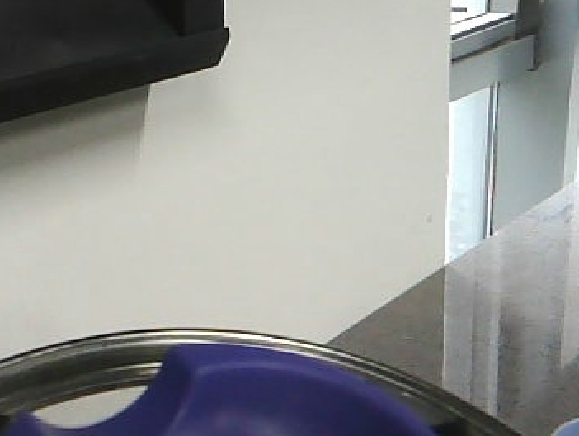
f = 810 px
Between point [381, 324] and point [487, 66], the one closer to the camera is point [381, 324].
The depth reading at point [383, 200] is 79.6 centimeters.
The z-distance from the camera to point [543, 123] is 173.9 centimeters.
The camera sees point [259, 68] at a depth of 61.5 centimeters.
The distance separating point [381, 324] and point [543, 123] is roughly 107.1 centimeters.
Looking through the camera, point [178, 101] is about 55.9 centimeters away.
